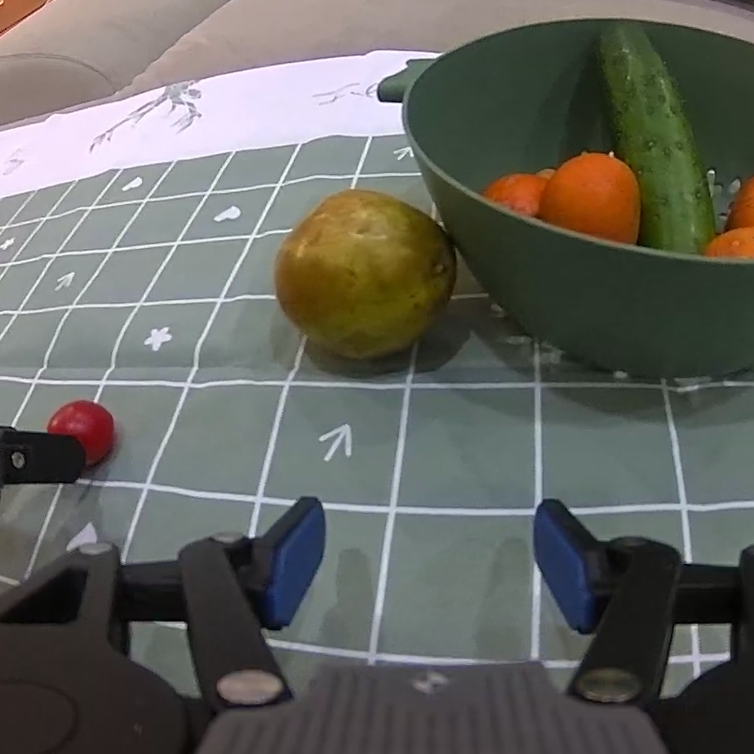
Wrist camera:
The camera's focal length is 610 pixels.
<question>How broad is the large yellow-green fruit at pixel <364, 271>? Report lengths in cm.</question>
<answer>~6.0 cm</answer>
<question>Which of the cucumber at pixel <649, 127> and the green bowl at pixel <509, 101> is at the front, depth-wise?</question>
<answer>The cucumber</answer>
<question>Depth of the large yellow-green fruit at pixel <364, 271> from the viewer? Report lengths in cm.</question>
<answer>~20.1 cm</answer>
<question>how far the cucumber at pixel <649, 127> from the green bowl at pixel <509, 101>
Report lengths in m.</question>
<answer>~0.078 m</answer>
